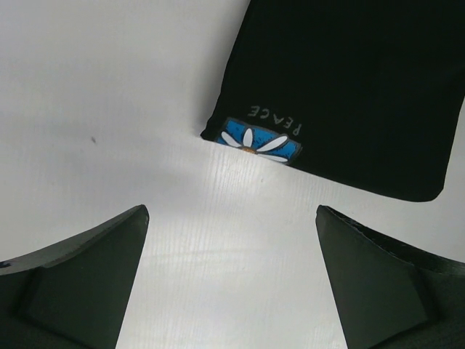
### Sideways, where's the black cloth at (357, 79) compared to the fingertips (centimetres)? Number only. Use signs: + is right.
12

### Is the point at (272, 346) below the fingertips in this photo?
yes

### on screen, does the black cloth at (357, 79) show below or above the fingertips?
above

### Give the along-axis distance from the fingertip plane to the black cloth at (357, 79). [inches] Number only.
6

